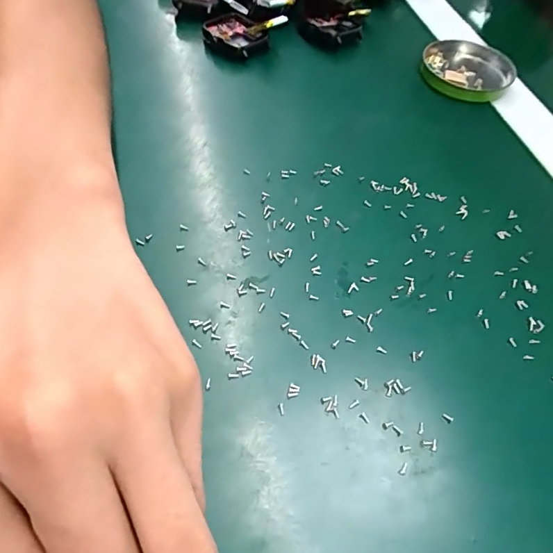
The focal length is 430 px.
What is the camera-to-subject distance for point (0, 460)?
0.087 meters

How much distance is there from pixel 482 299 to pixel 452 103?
0.166 m

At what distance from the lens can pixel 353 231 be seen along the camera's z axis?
229 millimetres

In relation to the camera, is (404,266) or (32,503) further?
(404,266)

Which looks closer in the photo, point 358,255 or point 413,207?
point 358,255

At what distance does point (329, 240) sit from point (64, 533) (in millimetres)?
169

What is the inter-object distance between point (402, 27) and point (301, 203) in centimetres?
24.1

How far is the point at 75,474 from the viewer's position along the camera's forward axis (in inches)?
3.58

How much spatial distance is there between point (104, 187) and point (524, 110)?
0.315 metres

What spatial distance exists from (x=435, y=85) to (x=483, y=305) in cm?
18.4

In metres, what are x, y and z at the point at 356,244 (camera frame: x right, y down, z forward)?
(0.042, -0.016, 0.222)

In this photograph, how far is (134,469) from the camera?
0.326 ft

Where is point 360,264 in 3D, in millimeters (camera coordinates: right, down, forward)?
(42, -6, 216)

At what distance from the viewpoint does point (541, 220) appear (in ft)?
0.811

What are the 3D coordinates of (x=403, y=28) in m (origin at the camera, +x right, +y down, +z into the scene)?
(0.110, -0.215, 0.371)

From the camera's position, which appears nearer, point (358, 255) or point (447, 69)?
point (358, 255)

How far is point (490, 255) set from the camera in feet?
0.739

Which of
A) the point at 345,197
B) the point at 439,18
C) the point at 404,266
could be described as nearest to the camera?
the point at 404,266

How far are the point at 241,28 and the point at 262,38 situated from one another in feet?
0.070

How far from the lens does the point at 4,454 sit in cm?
8.6

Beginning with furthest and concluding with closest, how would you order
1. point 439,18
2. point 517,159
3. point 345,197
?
1. point 439,18
2. point 517,159
3. point 345,197

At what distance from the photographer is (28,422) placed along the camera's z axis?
8.5 centimetres

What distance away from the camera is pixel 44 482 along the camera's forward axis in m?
0.088
